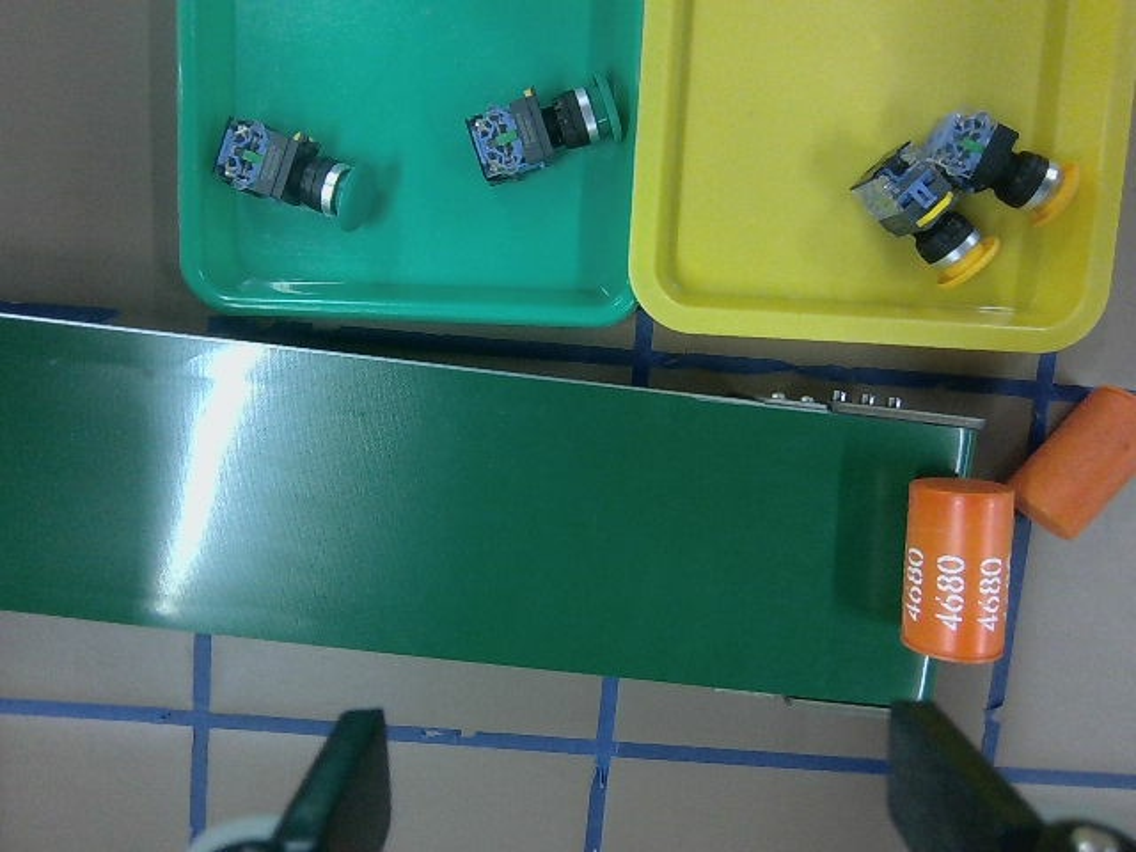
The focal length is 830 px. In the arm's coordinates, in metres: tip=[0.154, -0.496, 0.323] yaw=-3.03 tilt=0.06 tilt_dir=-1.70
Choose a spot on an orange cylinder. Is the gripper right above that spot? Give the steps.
Orange cylinder: pixel (961, 519)
Going straight down, the gripper lands at: (590, 516)
Error right in the picture ≈ 0.174 m
Error up in the picture ≈ -0.002 m
Picture right, in the arm's axes = (cos(yaw), sin(yaw)) = (cos(-3.03), sin(-3.03)) = (-0.994, -0.111)
Picture up, in the arm's axes = (-sin(yaw), cos(yaw)) = (0.111, -0.994)
Move = error right × picture right + error up × picture up = 0.174 × (-0.994, -0.111) + (-0.002) × (0.111, -0.994) = (-0.173, -0.017) m
Target = tip + move = (0.154, -0.496) + (-0.173, -0.017) = (-0.019, -0.513) m
Distance to move = √((-0.173)² + (-0.017)²) = 0.174 m
Lined up (within 0.02 m)? 0.174 ≥ 0.02, so no
